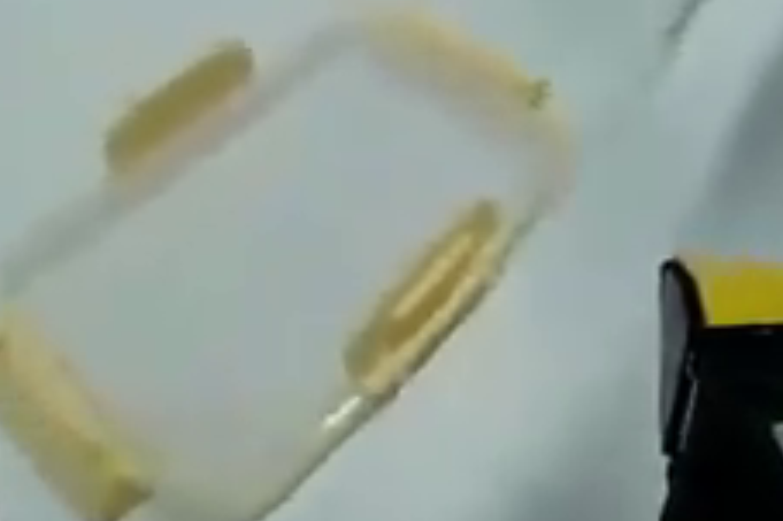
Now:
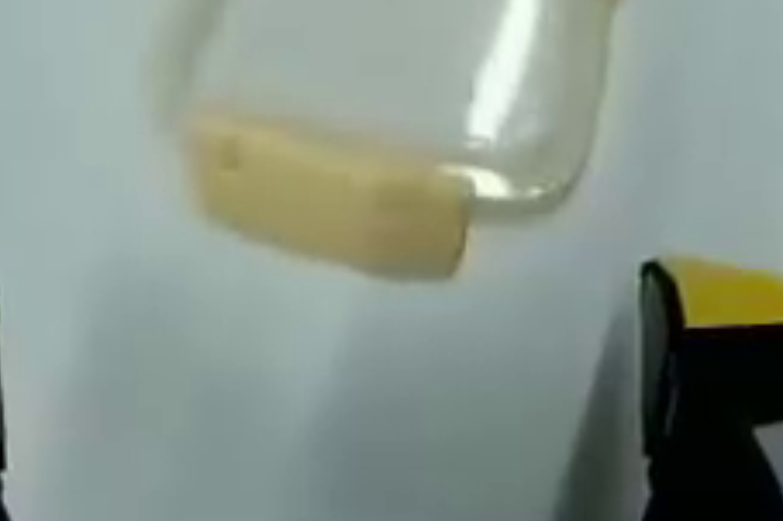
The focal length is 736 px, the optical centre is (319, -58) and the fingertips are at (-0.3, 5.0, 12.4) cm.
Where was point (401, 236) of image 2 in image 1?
[76, 476]
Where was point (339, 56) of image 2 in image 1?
[128, 334]
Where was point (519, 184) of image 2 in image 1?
[197, 501]
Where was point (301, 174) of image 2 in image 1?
[37, 392]
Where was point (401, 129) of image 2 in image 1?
[131, 411]
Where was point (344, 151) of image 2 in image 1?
[75, 396]
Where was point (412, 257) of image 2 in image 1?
[77, 496]
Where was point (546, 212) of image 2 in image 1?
out of view
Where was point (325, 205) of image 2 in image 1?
[42, 423]
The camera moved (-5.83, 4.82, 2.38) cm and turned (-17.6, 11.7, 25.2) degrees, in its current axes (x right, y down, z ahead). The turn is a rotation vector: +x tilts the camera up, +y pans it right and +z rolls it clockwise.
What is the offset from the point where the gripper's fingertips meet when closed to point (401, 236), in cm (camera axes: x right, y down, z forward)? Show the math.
Match in image 1: (76, 476)
Lens distortion: large, but it has little effect on this depth
Without the rotation = (76, 476) rotated by (17.6, -11.7, -25.2) degrees = (143, 282)
Shift in x = 143 - 401 = -258 px
Pixels from centre = 143 - 319 = -176 px
Depth = (focal length * move right - pixels from centre * move ahead) / shift = (736 * (-5.83) - (-176) * 2.38) / (-258) = (-4290.88 - (-418.88)) / (-258) = -3872 / (-258) = 15.0 cm
Right of the camera ~ 1.8 cm
Down from the camera ~ 6.4 cm
Offset = (right, down, depth) - fingertips = (1.8, 6.4, 15.0) - (-0.3, 5.0, 12.4) = (2.1, 1.4, 2.6) cm
Between the fingers? no
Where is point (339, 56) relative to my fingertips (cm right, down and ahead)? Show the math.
Match in image 1: (128, 334)
Lens distortion: large, but it has little effect on this depth
Without the rotation = (128, 334) rotated by (17.6, -11.7, -25.2) degrees = (126, 165)
Shift in x = 126 - 339 = -213 px
Pixels from centre = 126 - 319 = -193 px
Depth = (focal length * move right - pixels from centre * move ahead) / shift = (736 * (-5.83) - (-193) * 2.38) / (-213) = (-4290.88 - (-459.34)) / (-213) = -3831.54 / (-213) = 18.0 cm
Right of the camera = (x - centre x) * depth / focal length = (339 - 319) * 18.0 / 736 = 0.5 cm
Down from the camera = (y - centre y) * depth / focal length = (56 - (-58)) * 18.0 / 736 = 2.8 cm
Offset = (right, down, depth) - fingertips = (0.5, 2.8, 18.0) - (-0.3, 5.0, 12.4) = (0.8, -2.2, 5.6) cm
Between the fingers? no
